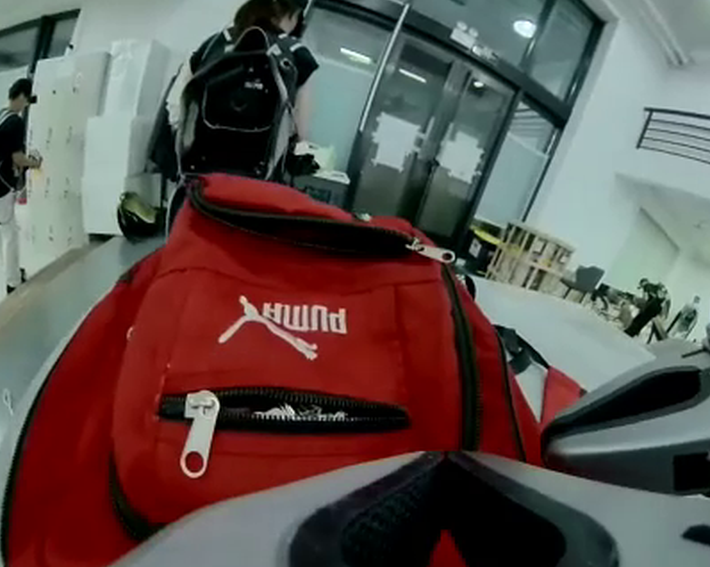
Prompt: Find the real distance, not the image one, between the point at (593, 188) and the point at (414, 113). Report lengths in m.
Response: 2.93 metres.

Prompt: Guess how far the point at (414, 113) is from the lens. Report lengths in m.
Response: 2.87 metres.

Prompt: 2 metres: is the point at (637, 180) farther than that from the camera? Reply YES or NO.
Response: YES.

